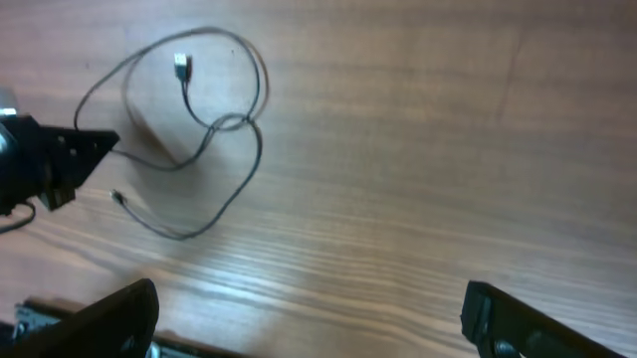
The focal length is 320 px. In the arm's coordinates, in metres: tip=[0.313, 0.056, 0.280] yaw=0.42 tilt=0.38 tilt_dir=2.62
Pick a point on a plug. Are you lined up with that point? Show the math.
Plug: pixel (182, 59)
Where the gripper would land: (374, 179)
Error right in the picture ≈ -0.251 m
Error up in the picture ≈ 0.149 m
Picture right, in the arm's axes = (cos(yaw), sin(yaw)) = (cos(0.42), sin(0.42)) = (0.913, 0.408)
Picture up, in the arm's axes = (-sin(yaw), cos(yaw)) = (-0.408, 0.913)
Move = error right × picture right + error up × picture up = -0.251 × (0.913, 0.408) + 0.149 × (-0.408, 0.913) = (-0.290, 0.034) m
New position = tip + move = (0.313, 0.056) + (-0.290, 0.034) = (0.023, 0.090) m
Distance to move = √((-0.290)² + 0.034²) = 0.292 m
Lined up (within 0.02 m)? 0.292 ≥ 0.02, so no
